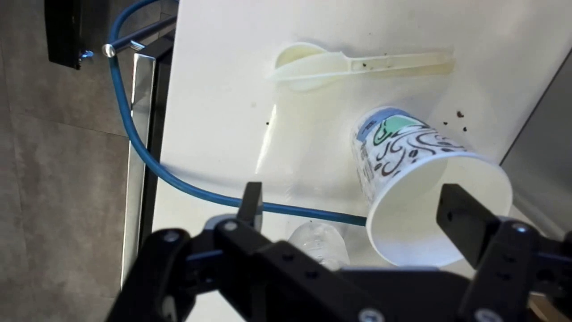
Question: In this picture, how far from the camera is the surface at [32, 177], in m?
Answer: 1.266 m.

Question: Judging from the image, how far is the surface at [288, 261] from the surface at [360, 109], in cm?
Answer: 22.0 cm.

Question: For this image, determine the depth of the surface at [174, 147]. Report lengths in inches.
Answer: 11.5 in.

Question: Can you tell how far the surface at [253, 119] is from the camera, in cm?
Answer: 28.4 cm.

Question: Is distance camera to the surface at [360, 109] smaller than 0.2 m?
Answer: No.

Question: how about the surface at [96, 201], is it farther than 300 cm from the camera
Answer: No.

